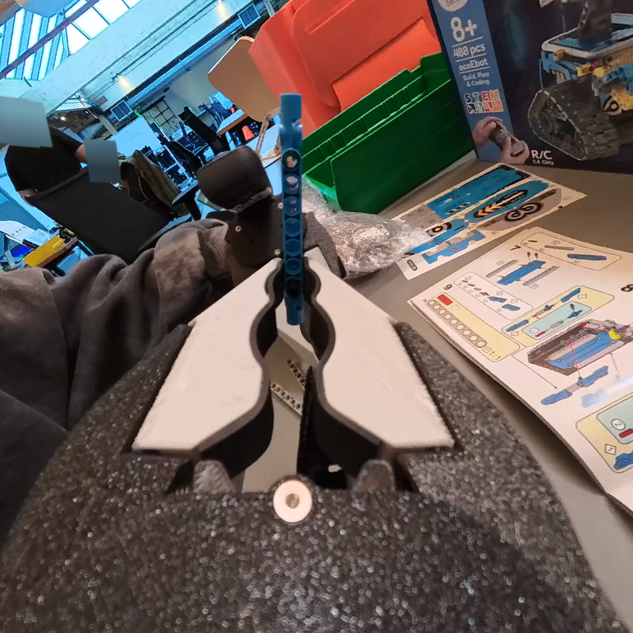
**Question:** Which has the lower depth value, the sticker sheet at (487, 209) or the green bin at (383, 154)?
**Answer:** The sticker sheet, by the look of it.

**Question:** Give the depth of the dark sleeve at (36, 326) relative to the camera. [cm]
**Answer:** Around 33.6 cm.

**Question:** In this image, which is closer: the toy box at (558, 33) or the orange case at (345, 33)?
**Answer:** The toy box sits closer.

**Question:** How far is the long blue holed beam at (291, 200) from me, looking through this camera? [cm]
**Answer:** Roughly 11.6 cm from the viewpoint.

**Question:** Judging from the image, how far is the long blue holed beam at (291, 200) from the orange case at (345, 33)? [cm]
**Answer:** It's about 57.6 cm.

